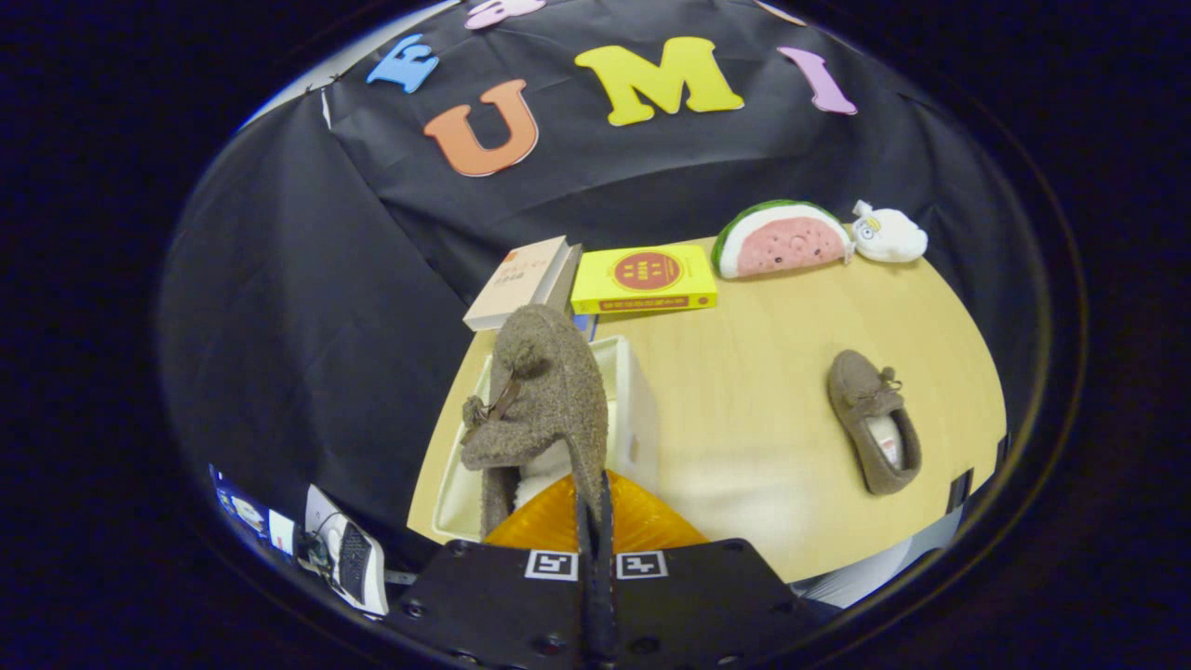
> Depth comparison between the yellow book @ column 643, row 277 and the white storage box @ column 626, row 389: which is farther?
the yellow book
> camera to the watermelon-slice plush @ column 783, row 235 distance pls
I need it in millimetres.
449 millimetres
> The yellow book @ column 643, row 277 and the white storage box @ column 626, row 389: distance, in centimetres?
34.1 centimetres
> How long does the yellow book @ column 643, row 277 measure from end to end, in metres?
0.264 metres
